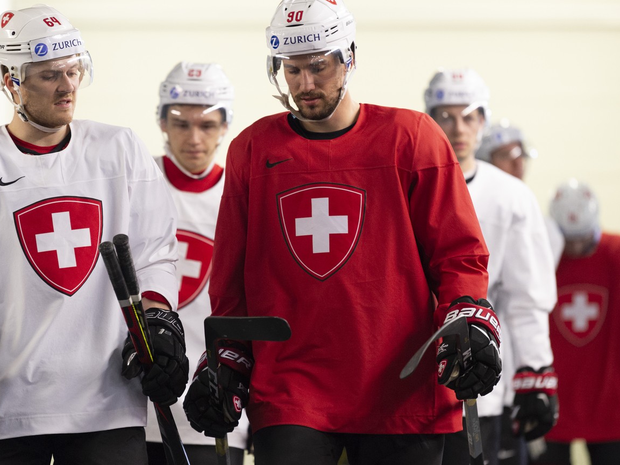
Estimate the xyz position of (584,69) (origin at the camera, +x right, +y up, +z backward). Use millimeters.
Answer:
(2499, 1485, -19218)

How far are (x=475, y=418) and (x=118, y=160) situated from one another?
124cm

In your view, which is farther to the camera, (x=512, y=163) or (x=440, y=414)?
(x=512, y=163)

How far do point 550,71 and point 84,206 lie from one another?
45.4ft

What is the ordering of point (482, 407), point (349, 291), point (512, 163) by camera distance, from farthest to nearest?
point (512, 163)
point (482, 407)
point (349, 291)

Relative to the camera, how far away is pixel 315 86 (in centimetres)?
560

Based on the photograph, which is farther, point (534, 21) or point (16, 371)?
point (534, 21)

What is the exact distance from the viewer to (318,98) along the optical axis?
5.58 meters

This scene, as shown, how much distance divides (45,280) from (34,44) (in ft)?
2.17

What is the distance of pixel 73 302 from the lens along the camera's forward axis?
5.64 meters

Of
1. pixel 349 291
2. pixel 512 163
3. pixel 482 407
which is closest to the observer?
pixel 349 291

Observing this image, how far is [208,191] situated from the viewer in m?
8.04

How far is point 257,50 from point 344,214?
13.4 m

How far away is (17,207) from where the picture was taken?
5628 millimetres

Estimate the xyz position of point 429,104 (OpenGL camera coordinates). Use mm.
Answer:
(534, 573, -9433)

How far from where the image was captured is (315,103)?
5.58 meters

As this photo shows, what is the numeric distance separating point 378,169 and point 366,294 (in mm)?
339

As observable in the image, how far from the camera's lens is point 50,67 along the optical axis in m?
5.79

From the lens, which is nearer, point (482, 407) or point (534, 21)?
point (482, 407)

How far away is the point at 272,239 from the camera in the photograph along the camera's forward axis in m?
5.64

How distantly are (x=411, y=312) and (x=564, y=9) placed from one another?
13.8m

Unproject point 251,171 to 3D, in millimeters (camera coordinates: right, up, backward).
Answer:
(-158, 165, -5726)

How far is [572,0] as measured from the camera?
62.3 feet
